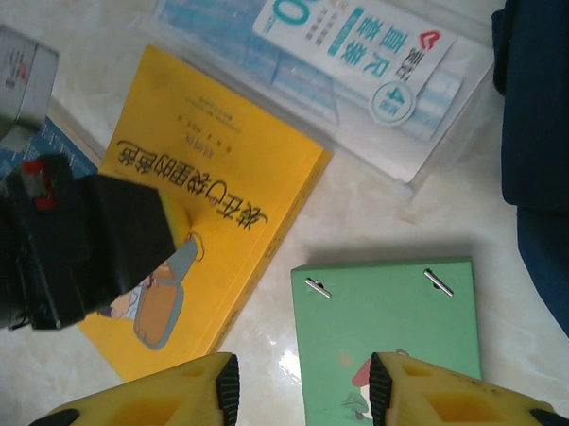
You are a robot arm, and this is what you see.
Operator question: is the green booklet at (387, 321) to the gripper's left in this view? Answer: No
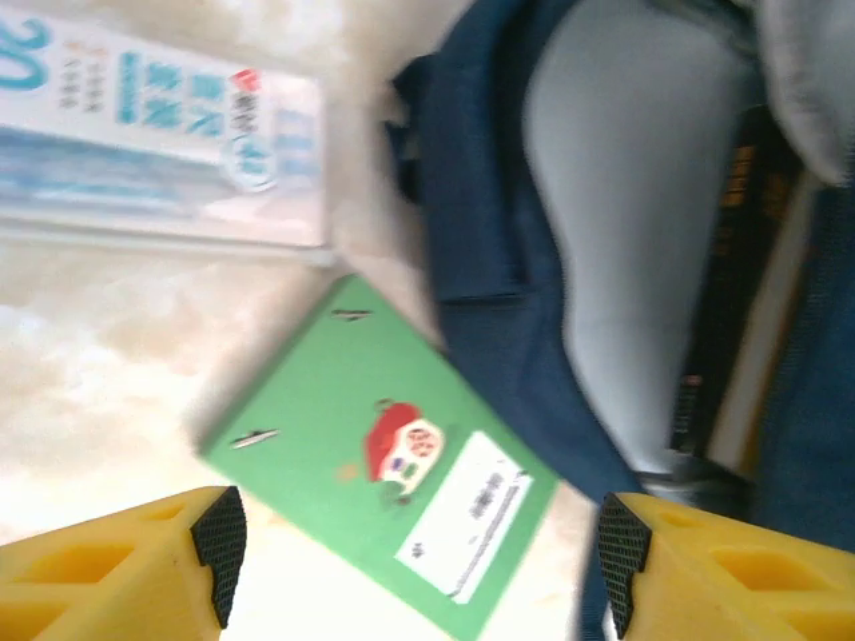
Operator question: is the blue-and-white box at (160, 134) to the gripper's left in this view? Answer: Yes
